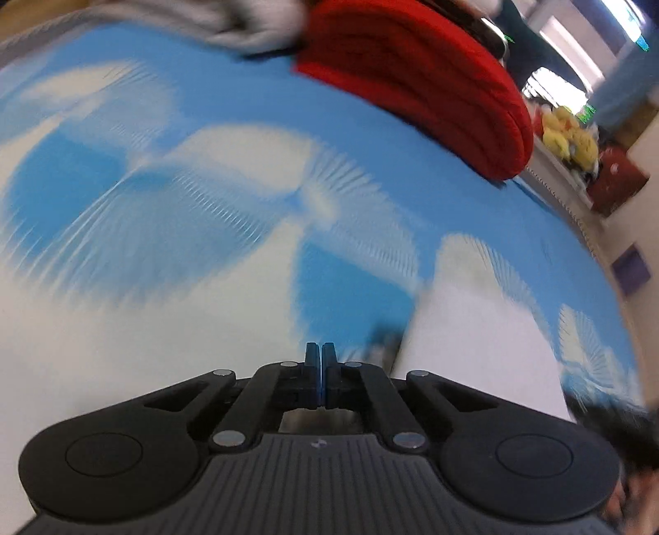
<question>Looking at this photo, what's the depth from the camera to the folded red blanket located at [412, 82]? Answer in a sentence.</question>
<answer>The folded red blanket located at [412, 82] sits about 51.1 centimeters away.</answer>
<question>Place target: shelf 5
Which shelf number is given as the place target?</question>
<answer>The place target is shelf 5.</answer>
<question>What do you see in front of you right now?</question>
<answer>I see a bed with a blue and white fan-patterned sheet, a folded red blanket towards the far side, and a white item near my black gripper.</answer>
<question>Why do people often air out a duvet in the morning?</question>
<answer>Airing it out lets moisture from the night escape and keeps it fresh.</answer>
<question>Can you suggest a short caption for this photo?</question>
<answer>Gripper above a patterned bed</answer>
